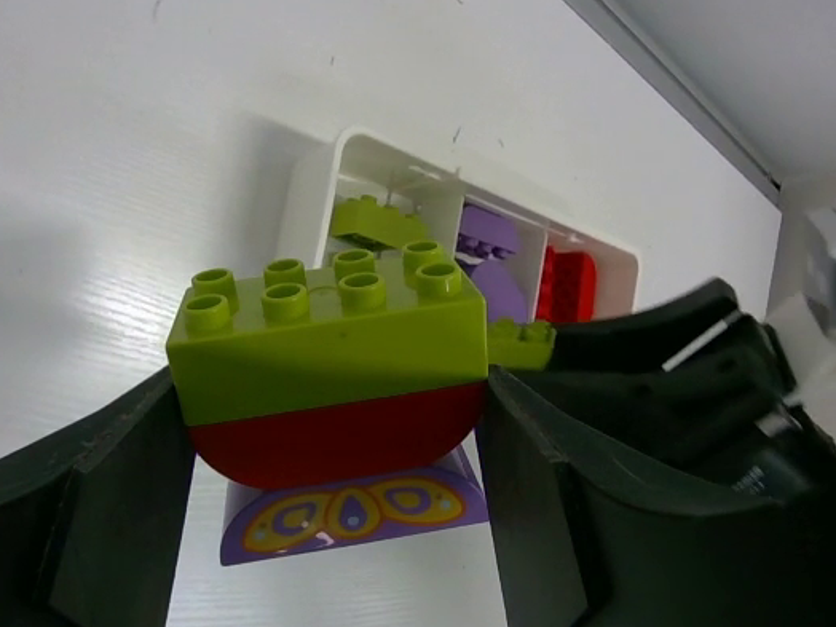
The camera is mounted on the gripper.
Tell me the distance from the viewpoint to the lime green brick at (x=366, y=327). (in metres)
0.122 m.
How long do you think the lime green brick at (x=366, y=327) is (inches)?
2.5 in.
